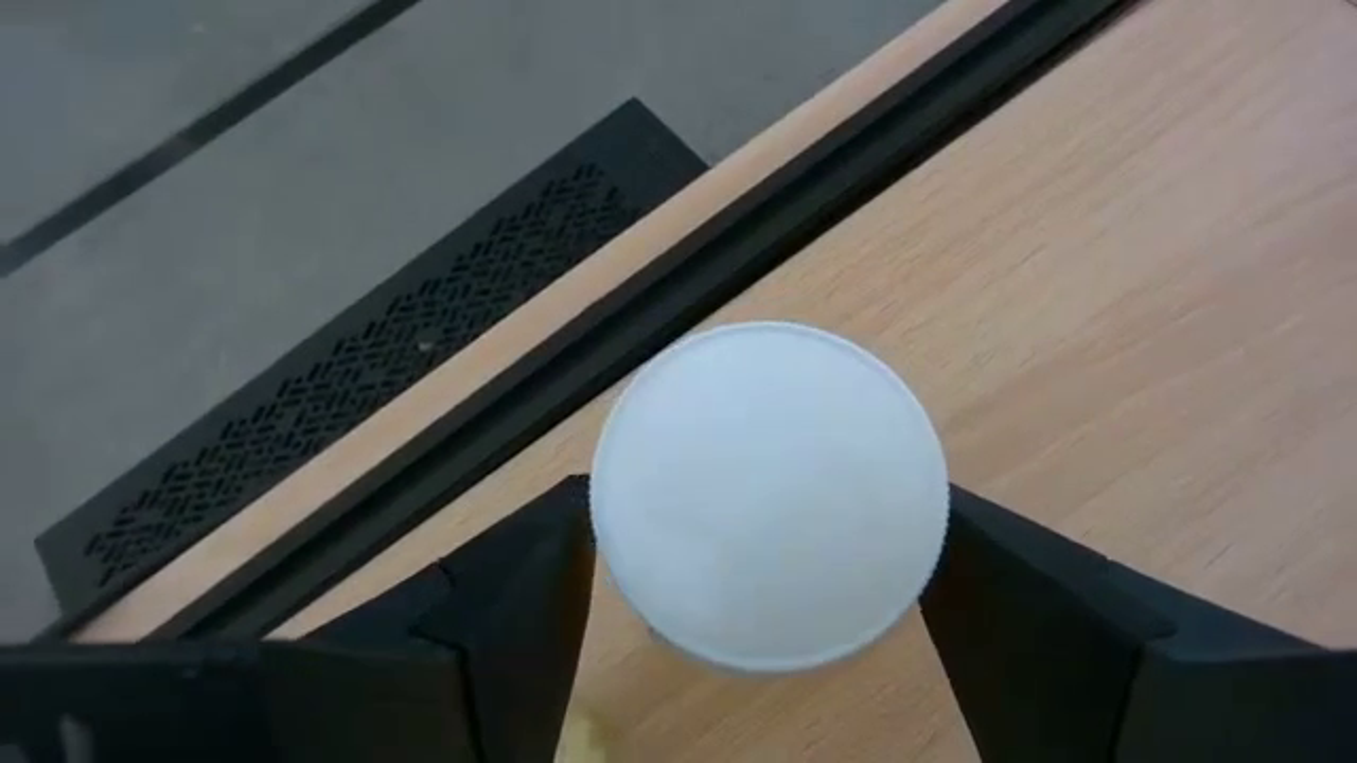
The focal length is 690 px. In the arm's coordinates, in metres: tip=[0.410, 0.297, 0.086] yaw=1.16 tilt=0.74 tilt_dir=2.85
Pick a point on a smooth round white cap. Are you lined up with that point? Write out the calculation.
Smooth round white cap: pixel (768, 494)
Going straight down, the gripper lands at: (748, 507)
Error right in the image ≈ 0.003 m
Error up in the image ≈ -0.005 m
Image right, in the arm's axes = (cos(yaw), sin(yaw)) = (cos(1.16), sin(1.16)) = (0.399, 0.917)
Image up, in the arm's axes = (-sin(yaw), cos(yaw)) = (-0.917, 0.399)
Move = error right × image right + error up × image up = 0.003 × (0.399, 0.917) + (-0.005) × (-0.917, 0.399) = (0.006, 0.001) m
New position = tip + move = (0.410, 0.297) + (0.006, 0.001) = (0.416, 0.298) m
Distance to move = √(0.006² + 0.001²) = 0.006 m
Lined up (within 0.02 m)? 0.006 < 0.02, so yes
